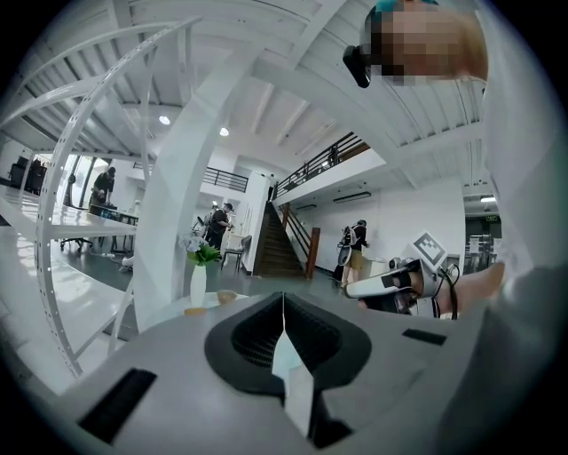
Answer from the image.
Question: Can you tell how far the dark wooden stairway is from the camera?
Answer: 11.7ft

